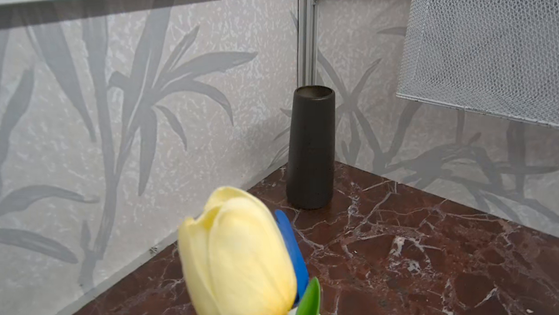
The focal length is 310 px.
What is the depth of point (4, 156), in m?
0.380
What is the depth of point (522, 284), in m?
0.477
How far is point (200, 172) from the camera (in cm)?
63.7
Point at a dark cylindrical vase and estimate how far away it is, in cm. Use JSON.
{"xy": [310, 150], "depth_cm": 56.5}
